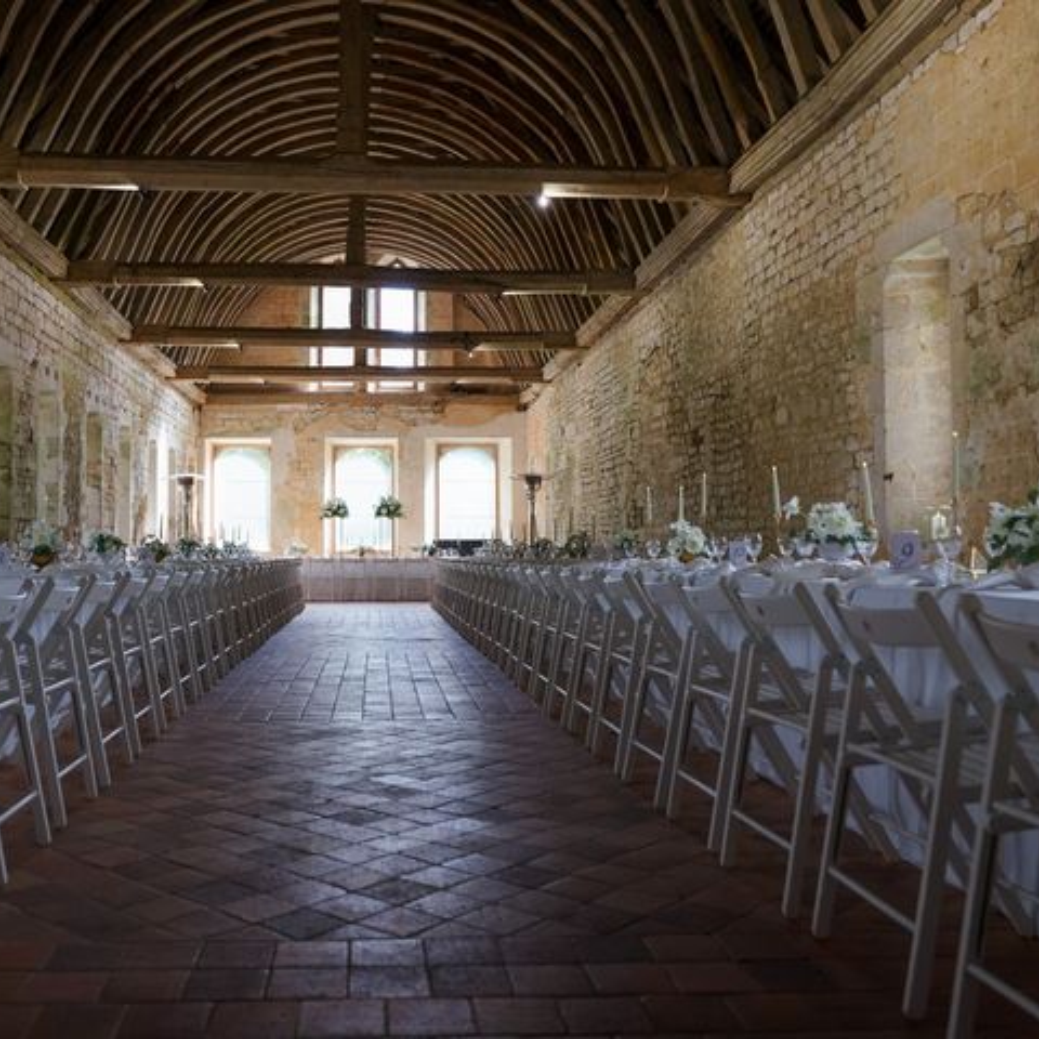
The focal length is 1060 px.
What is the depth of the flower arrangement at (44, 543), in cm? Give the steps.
Edges: (41, 519), (41, 568)
Actual size ~ 26.5 cm
Size in the image = 568 - 519 = 49 px
Distance from the camera = focal length * actual size / size in the image = 1060 * 26.5 / 49 = 573.3 cm
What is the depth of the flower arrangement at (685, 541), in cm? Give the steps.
Edges: (686, 519), (686, 563)
Actual size ~ 24.1 cm
Size in the image = 563 - 519 = 44 px
Distance from the camera = focal length * actual size / size in the image = 1060 * 24.1 / 44 = 580.6 cm
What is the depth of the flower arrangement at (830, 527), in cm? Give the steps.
Edges: (804, 524), (863, 524)
Actual size ~ 23.2 cm
Size in the image = 863 - 804 = 59 px
Distance from the camera = focal length * actual size / size in the image = 1060 * 23.2 / 59 = 416.8 cm
